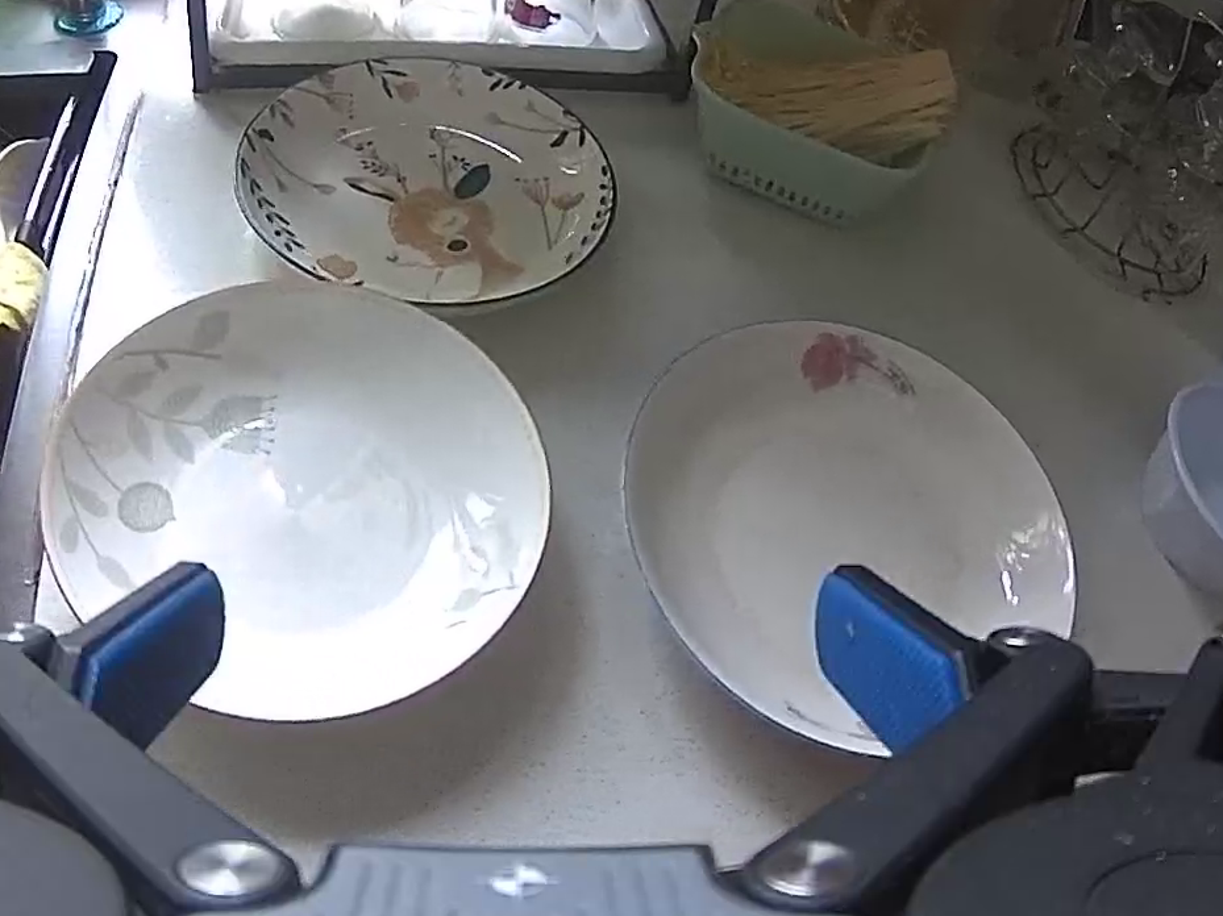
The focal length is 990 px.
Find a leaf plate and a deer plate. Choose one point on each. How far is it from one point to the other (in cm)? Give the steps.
Leaf plate: at (295, 503), depth ≈ 37.7 cm
Deer plate: at (427, 187), depth ≈ 49.9 cm
Difference across the image ≈ 14.8 cm
Depth difference = 49.9 − 37.7 = 12.2 cm
Distance = √(difference across the image² + depth difference²) = √(14.8² + 12.2²) = 19.2 cm
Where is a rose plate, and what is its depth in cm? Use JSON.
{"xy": [848, 529], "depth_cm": 40.5}
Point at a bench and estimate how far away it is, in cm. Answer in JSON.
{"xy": [604, 259], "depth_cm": 49.2}
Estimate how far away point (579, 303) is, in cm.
47.2
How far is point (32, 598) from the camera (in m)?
0.332
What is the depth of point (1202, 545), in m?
0.397
